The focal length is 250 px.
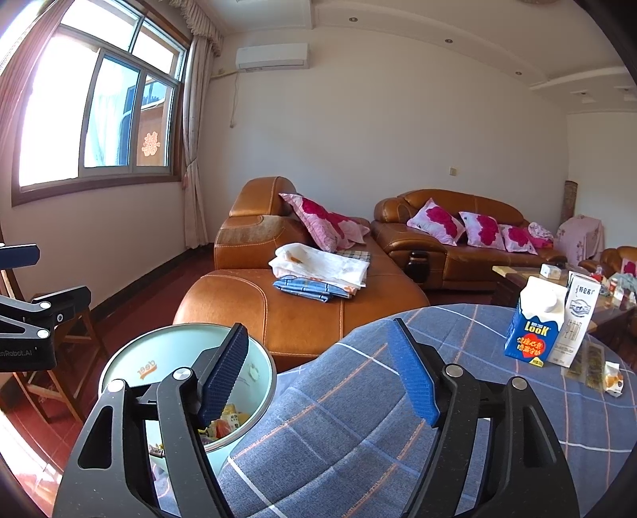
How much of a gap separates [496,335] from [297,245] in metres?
0.973

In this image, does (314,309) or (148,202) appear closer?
(314,309)

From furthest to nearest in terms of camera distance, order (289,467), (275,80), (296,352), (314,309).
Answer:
1. (275,80)
2. (314,309)
3. (296,352)
4. (289,467)

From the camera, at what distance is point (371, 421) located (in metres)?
0.179

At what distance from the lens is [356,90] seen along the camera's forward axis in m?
2.231

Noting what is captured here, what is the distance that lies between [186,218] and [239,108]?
136.8 cm

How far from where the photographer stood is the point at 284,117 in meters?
2.336

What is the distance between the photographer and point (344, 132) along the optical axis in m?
2.382

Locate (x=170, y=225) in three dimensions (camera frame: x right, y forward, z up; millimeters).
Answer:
(-1417, 2110, 355)

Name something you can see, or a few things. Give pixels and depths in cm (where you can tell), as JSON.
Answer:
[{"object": "blue LOOK carton", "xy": [532, 326]}, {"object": "basin", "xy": [159, 358], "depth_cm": 29.6}, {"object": "white carton", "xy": [577, 318]}, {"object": "cloth", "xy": [358, 418], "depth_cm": 18.2}]

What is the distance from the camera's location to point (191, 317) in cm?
80.5

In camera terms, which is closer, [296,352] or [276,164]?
[296,352]

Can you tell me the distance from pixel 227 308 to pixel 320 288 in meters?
0.347

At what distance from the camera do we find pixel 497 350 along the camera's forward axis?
26.2 cm

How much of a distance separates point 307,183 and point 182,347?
7.979ft

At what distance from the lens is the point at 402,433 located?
166mm

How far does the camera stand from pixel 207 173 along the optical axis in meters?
2.476

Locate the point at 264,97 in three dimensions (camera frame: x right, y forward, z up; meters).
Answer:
(-0.561, 2.262, 1.820)
